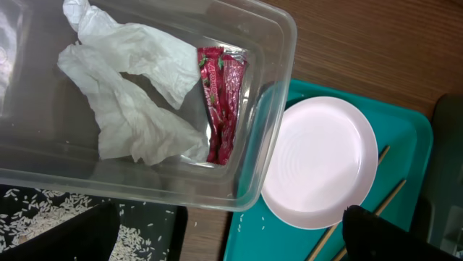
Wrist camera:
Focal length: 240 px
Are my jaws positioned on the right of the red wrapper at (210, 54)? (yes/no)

yes

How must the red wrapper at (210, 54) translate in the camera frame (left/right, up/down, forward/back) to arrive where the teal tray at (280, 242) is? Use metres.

0.096 to the right, then 0.250 down, then 0.080 forward

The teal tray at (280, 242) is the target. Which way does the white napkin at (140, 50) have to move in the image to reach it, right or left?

right

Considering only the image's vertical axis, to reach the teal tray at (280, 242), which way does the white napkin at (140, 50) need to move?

down

